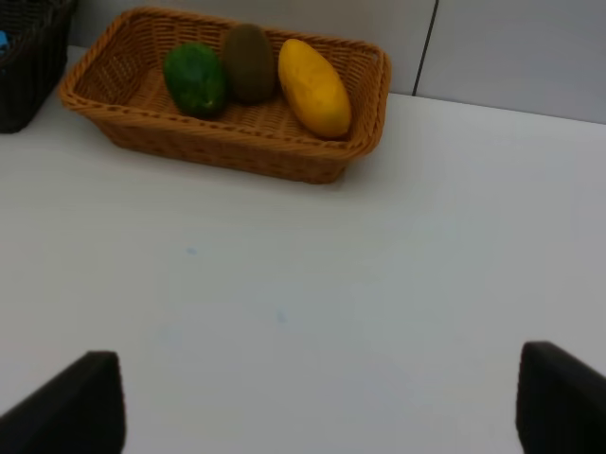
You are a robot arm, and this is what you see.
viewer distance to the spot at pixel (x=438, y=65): 25.6in.
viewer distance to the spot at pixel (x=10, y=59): 20.5in.
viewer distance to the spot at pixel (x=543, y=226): 21.7in.
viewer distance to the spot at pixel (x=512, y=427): 16.1in.
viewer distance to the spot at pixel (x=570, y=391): 3.9in.
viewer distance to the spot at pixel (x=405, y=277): 19.5in.
